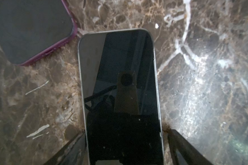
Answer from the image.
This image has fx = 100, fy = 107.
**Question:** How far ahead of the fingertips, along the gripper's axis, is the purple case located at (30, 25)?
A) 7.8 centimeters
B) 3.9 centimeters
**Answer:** B

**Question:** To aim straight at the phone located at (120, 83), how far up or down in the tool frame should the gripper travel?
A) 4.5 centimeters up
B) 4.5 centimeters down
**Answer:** A

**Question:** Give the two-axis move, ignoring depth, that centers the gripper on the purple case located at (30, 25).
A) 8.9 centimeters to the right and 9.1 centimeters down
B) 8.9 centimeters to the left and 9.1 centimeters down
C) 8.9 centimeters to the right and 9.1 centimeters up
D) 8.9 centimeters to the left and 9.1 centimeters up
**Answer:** D

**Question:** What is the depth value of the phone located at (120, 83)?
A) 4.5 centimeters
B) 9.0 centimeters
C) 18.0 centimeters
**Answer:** B

